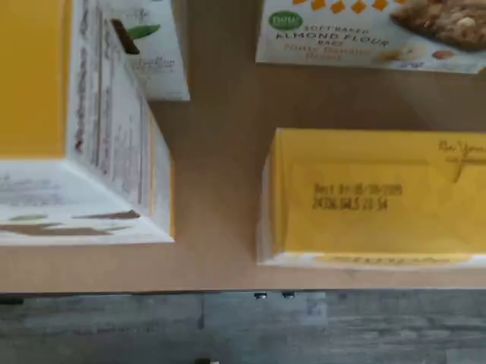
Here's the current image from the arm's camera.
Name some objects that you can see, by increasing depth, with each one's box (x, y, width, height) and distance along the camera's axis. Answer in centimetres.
yellow and white box: [0, 0, 173, 246]; 11.2 cm
yellow and white box: [257, 129, 229, 139]; 16.2 cm
yellow and white box: [102, 0, 89, 101]; 22.3 cm
yellow and white box: [256, 0, 230, 74]; 27.6 cm

